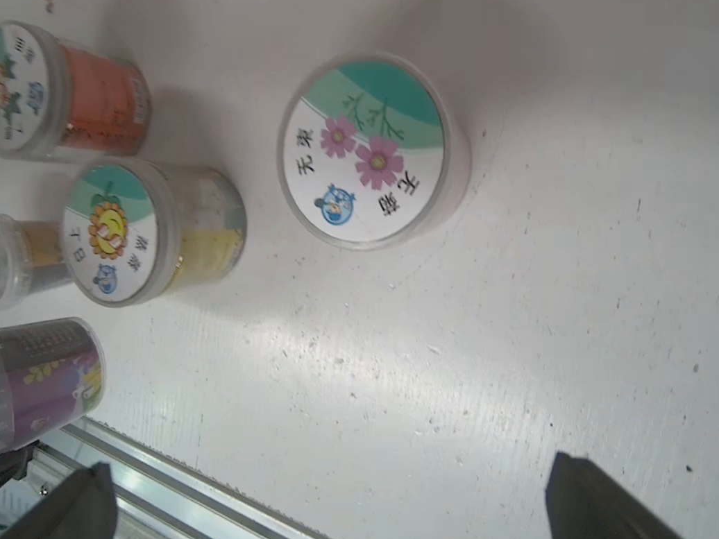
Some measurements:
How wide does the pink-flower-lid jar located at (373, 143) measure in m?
approximately 0.079 metres
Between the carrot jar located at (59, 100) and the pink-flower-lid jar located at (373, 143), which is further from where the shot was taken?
the carrot jar
